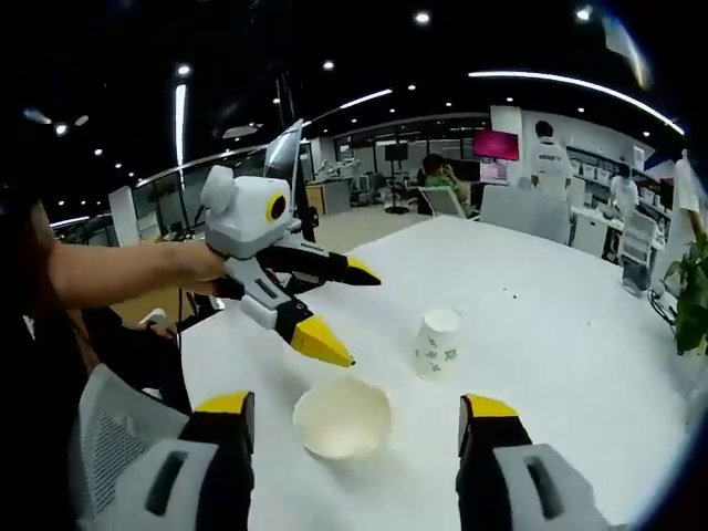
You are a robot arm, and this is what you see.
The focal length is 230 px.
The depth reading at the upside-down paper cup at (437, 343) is two hundred sixty-six millimetres.
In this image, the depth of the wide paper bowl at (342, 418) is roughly one hundred fifty-seven millimetres.
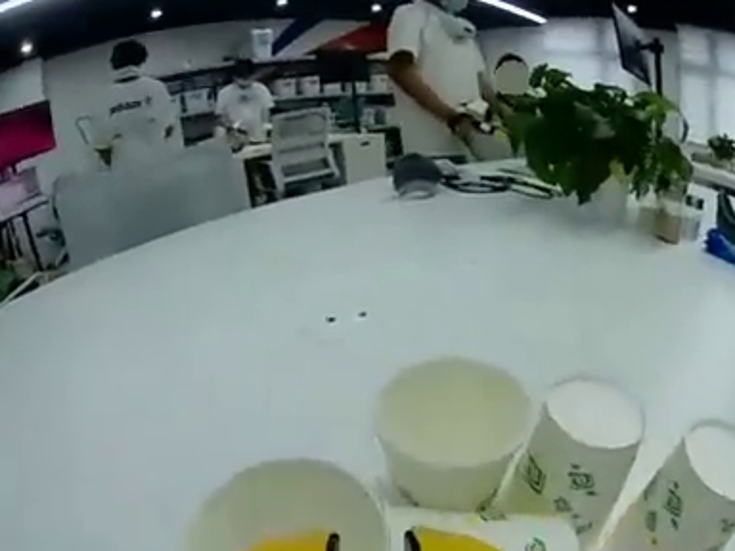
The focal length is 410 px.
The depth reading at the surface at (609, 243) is six hundred two millimetres.
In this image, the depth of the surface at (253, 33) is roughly four thousand four hundred seventy-nine millimetres.
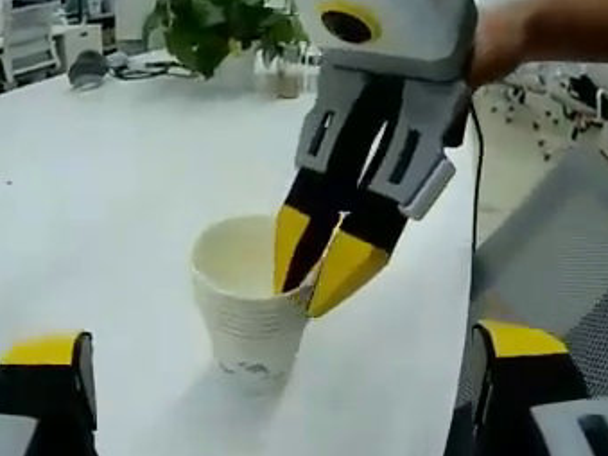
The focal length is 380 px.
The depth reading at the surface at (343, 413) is two hundred forty-nine millimetres.
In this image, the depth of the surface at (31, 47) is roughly two thousand one hundred three millimetres.
